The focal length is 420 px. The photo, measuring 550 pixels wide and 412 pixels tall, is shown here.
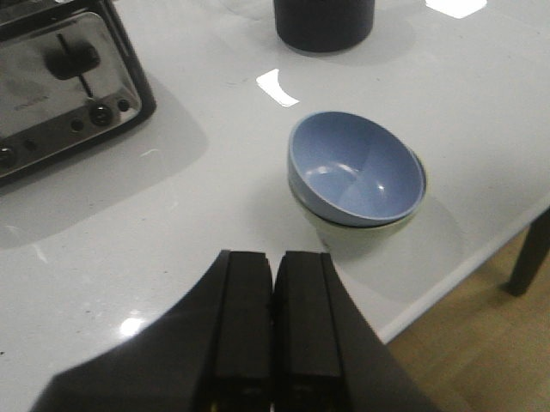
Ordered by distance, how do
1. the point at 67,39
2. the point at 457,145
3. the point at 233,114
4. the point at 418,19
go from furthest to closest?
the point at 418,19 → the point at 233,114 → the point at 457,145 → the point at 67,39

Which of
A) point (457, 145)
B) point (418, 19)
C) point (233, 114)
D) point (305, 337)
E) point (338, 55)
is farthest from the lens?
point (418, 19)

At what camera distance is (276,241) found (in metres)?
0.435

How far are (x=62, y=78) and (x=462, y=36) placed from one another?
57.0 cm

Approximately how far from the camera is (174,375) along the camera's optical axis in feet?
0.217

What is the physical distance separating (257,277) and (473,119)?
1.681 ft

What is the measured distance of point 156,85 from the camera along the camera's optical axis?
64.2 centimetres

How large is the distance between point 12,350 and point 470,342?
1.135 m

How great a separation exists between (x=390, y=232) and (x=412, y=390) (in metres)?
0.319

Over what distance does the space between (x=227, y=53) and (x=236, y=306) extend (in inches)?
25.51

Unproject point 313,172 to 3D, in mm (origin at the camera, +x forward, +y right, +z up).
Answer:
(443, 40, 15)

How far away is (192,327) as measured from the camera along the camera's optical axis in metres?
0.081

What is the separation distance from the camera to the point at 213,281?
10.0cm

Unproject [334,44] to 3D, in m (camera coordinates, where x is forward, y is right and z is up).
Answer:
(0.655, 0.091, 0.221)

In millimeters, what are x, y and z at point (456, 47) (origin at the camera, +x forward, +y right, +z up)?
(641, 273, 210)

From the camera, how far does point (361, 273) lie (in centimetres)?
40.4

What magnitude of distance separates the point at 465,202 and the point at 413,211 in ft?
0.364

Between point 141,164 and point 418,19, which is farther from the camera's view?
point 418,19

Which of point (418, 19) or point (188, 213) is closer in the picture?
point (188, 213)

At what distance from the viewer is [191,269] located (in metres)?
0.420

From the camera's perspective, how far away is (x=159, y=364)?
2.72 inches

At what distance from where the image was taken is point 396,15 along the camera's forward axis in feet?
2.357

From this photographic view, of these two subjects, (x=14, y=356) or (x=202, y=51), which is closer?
(x=14, y=356)
